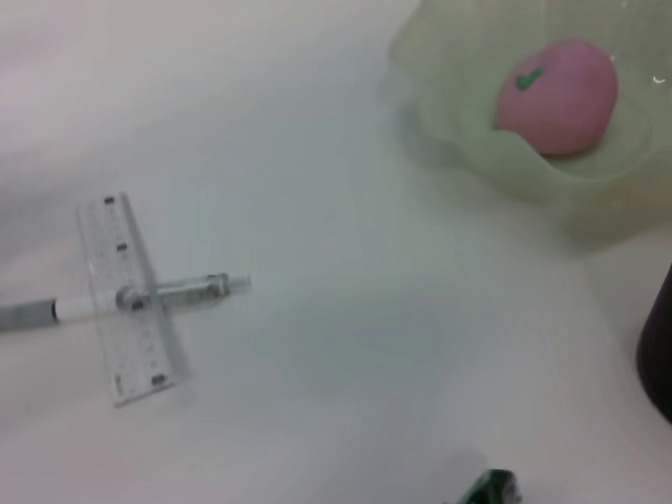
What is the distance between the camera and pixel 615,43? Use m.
That's 0.419 meters.
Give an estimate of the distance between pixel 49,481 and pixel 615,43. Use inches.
Around 16.1 inches.
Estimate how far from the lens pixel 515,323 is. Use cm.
It's roughly 30.1 centimeters from the lens.
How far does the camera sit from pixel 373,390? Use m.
Pixel 373,390 sits about 0.282 meters away.
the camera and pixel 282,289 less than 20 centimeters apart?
nope
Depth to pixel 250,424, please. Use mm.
Around 275 millimeters.
